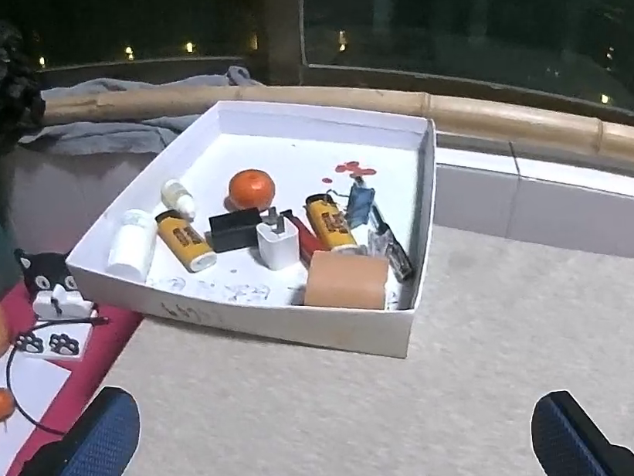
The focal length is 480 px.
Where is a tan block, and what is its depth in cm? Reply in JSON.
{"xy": [344, 282], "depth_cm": 27.7}
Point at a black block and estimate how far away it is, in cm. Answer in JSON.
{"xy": [232, 228], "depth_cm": 36.7}
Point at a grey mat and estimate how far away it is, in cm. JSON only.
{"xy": [418, 456], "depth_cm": 24.3}
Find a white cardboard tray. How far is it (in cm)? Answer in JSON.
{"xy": [262, 317], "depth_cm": 28.7}
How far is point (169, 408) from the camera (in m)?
0.264
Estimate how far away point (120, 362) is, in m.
0.289
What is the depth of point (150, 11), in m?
0.596
